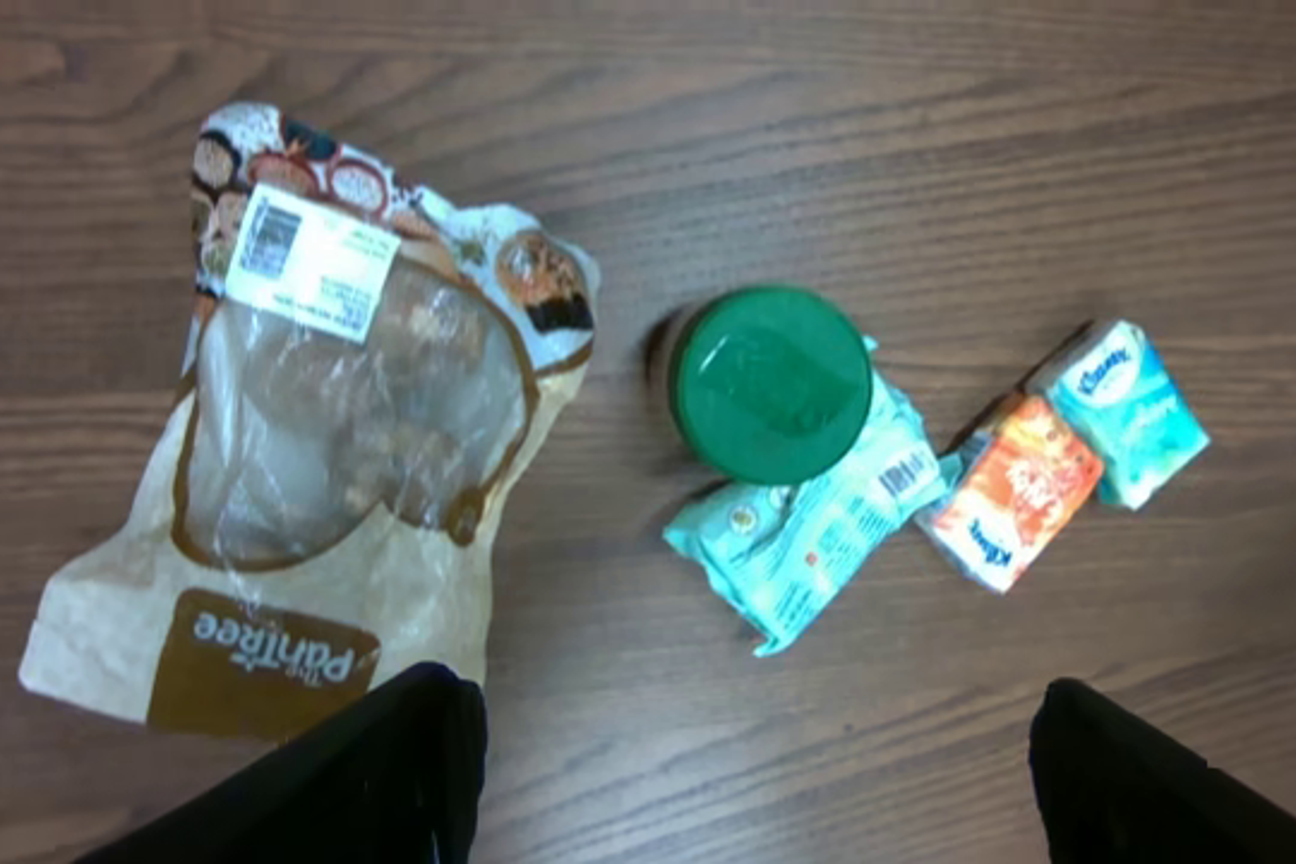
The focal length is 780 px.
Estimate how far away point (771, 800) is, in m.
0.362
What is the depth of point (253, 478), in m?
0.275
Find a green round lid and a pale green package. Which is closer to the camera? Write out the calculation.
Green round lid: at (771, 361), depth ≈ 25.0 cm
Pale green package: at (781, 541), depth ≈ 30.6 cm
Depths: 25.0 < 30.6
Answer: green round lid
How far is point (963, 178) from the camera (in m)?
0.346
